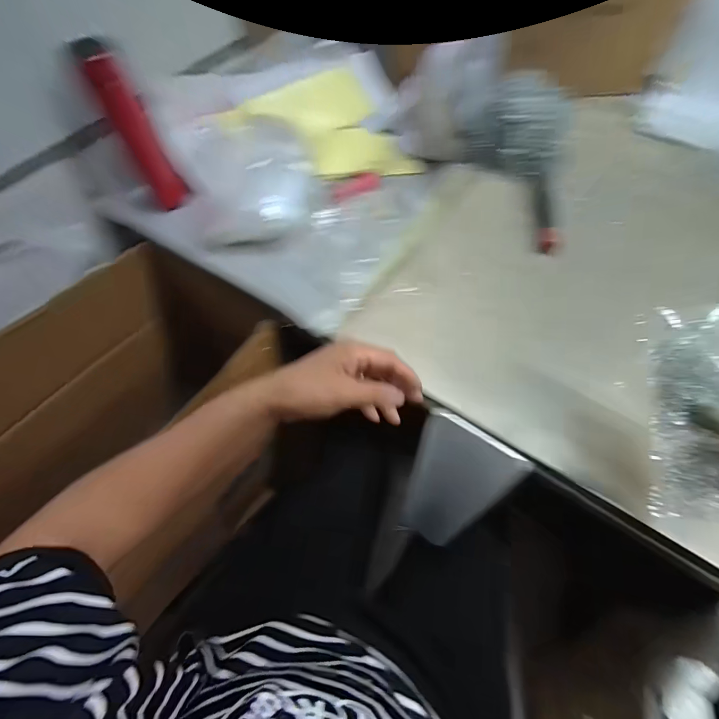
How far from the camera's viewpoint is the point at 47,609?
216 millimetres

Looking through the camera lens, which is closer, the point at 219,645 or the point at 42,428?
the point at 219,645

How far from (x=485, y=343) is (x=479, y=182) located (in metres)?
0.339

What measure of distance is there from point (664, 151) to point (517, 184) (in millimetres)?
327

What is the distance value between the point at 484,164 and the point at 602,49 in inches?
17.15

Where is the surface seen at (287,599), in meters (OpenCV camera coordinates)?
(-0.130, 0.432, 0.674)

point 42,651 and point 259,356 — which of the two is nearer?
point 42,651

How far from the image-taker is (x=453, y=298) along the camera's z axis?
1.704 feet

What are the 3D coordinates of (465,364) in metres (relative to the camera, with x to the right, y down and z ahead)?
(0.137, 0.007, 0.484)

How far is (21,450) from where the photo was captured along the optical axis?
2.157 ft

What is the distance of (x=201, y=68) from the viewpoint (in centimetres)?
70.8

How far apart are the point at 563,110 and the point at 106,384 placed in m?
0.949

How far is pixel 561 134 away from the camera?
1.966 ft

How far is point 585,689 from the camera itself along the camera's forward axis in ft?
2.217

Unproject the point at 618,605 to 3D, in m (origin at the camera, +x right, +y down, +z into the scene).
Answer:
(0.458, 0.434, 0.660)

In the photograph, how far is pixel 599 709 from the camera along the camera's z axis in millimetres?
648

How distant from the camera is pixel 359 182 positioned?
2.096ft

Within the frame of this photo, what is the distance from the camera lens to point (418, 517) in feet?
1.581

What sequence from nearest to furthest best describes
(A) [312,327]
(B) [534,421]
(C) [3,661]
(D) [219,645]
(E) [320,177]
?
(C) [3,661]
(D) [219,645]
(B) [534,421]
(A) [312,327]
(E) [320,177]

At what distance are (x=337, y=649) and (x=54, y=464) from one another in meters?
0.693

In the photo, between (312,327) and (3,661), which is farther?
(312,327)

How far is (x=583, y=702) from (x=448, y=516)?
54.2cm

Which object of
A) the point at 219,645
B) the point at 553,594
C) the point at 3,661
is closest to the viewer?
the point at 3,661
